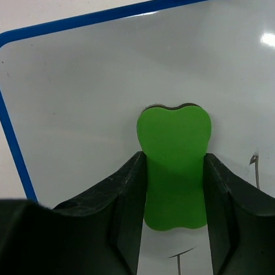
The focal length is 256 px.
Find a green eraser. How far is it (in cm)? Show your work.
Pixel: (173, 181)
Edges: (172, 108), (179, 227)
Size in pixels = sqrt((179 - 172)^2 + (227 - 108)^2) = 119 px
True size ≈ 6.7 cm
Depth = focal length * true size / size in pixels = 256 * 6.7 / 119 = 14.4 cm
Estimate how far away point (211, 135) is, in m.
0.145
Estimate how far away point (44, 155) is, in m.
0.145
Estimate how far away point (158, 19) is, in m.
0.132
